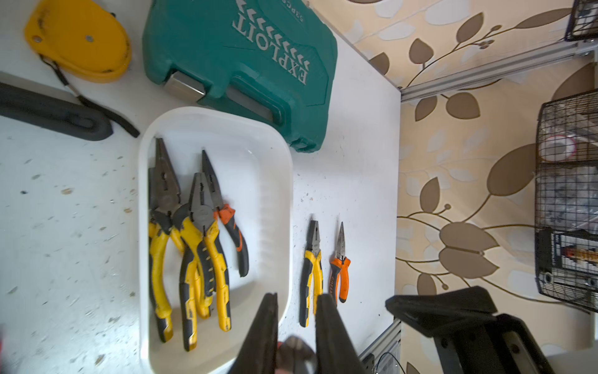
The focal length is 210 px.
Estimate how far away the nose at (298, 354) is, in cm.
6.5
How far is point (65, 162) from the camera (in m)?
0.180
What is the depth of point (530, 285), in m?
0.519
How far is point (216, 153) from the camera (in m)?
0.266
